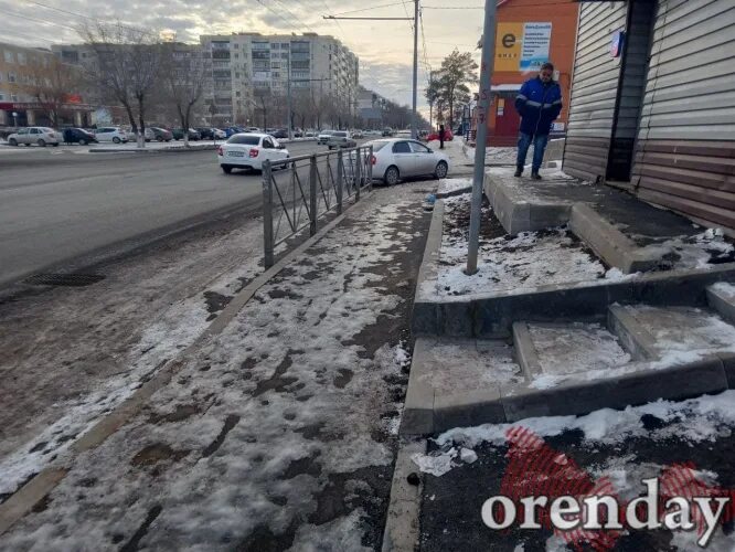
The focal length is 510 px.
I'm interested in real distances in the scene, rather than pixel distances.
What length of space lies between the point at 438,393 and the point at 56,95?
69.1m

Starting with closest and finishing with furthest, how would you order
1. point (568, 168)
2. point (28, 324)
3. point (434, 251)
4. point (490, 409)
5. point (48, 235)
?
1. point (490, 409)
2. point (28, 324)
3. point (434, 251)
4. point (48, 235)
5. point (568, 168)

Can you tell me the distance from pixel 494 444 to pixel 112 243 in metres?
6.79

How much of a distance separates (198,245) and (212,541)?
599 centimetres

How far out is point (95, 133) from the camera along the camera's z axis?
49094 mm

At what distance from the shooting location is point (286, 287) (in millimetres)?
5449

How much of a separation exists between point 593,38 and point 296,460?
960cm

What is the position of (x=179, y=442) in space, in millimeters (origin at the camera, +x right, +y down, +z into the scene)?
(-1052, 928, 2828)

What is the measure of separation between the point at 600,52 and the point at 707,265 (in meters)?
6.50

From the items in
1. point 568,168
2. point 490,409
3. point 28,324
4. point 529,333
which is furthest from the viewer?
point 568,168

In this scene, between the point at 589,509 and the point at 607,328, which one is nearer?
the point at 589,509

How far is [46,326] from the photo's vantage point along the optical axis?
4508mm

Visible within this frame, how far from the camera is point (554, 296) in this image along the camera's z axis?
3688mm

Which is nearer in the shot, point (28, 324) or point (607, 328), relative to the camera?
point (607, 328)

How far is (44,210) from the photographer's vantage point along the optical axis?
32.7ft

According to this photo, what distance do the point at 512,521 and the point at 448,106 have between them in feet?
233

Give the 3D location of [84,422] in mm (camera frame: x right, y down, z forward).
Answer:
(-1719, 888, 3072)

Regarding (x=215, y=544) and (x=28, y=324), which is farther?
(x=28, y=324)

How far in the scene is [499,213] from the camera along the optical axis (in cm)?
704

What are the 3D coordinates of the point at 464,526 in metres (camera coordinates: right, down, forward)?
(0.41, 1.06, 2.14)

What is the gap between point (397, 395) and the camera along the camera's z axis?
3307 millimetres

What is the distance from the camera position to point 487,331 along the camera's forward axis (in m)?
3.85

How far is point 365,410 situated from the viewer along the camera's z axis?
3.13 metres
